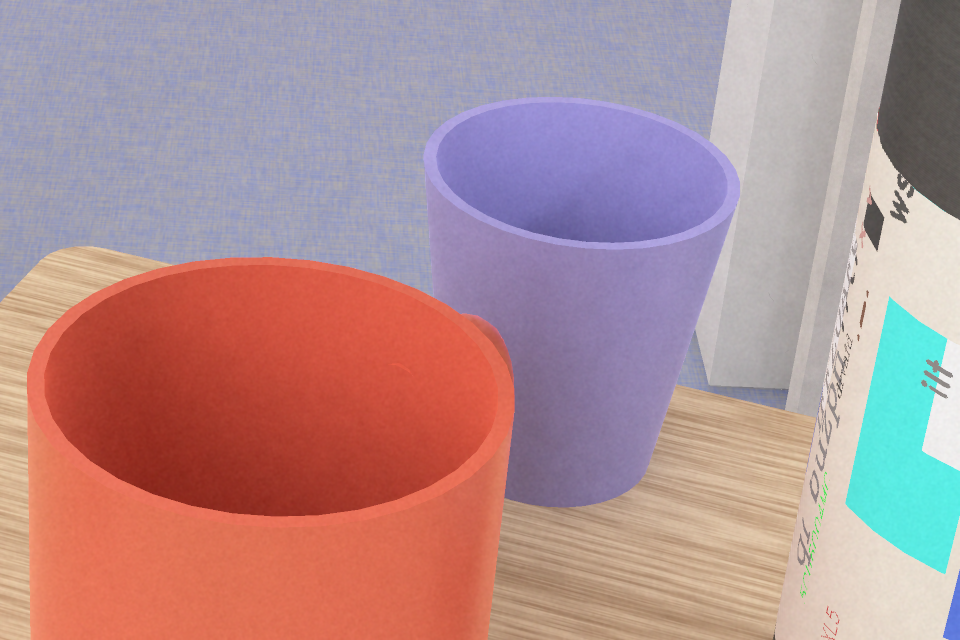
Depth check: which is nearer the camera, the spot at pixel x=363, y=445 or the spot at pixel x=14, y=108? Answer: That's the spot at pixel x=363, y=445.
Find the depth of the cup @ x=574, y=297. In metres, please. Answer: Depth: 0.530 m.
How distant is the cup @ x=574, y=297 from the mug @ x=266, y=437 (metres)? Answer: Roughly 0.089 m in a straight line.
